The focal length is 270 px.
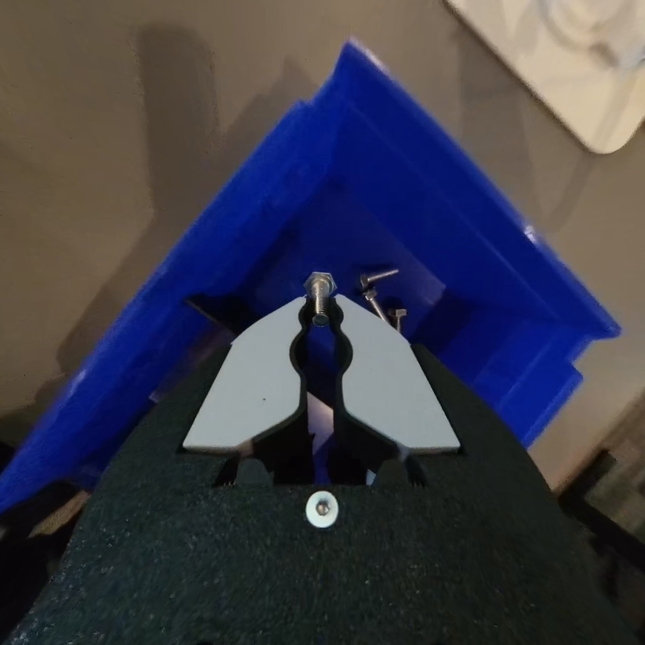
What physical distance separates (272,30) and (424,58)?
12.1cm

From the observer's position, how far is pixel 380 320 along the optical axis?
10.7 centimetres

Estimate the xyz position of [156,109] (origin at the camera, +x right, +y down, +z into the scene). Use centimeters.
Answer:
(-12.2, -15.7, 19.9)

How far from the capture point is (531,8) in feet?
0.723

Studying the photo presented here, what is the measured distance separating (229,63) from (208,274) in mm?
171

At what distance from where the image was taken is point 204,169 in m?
0.209

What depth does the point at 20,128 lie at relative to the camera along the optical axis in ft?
0.620

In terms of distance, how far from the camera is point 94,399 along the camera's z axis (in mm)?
144

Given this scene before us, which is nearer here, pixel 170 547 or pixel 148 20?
pixel 170 547

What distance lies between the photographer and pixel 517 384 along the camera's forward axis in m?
0.181

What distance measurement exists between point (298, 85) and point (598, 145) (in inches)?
10.66

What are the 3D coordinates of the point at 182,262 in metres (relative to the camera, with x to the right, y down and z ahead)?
(-0.065, -0.028, 0.126)

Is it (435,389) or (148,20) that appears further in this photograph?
(148,20)

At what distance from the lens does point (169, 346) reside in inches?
7.24

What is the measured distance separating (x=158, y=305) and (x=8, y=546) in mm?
299

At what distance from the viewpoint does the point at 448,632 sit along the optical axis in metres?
0.036

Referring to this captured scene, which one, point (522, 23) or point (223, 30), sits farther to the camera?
point (522, 23)

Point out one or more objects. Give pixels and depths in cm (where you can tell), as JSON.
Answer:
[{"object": "blue plastic bin", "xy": [453, 223], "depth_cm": 17.1}, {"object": "steel bolt", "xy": [318, 293]}, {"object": "grey worktop", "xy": [104, 139], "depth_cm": 19.7}]
